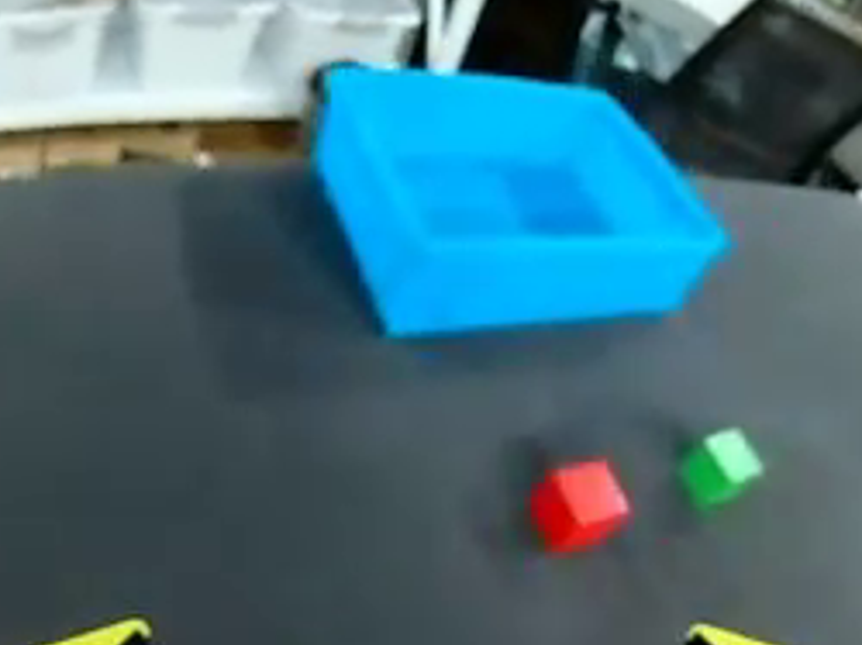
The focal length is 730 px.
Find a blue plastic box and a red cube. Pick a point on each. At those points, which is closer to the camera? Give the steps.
Blue plastic box: at (498, 205), depth ≈ 49.7 cm
Red cube: at (580, 505), depth ≈ 32.1 cm
Depths: 32.1 < 49.7
Answer: red cube
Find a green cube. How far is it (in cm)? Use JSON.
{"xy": [718, 470], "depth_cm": 36.8}
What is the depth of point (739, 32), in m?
1.107
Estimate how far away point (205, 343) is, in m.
0.350
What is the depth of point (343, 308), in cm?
39.4
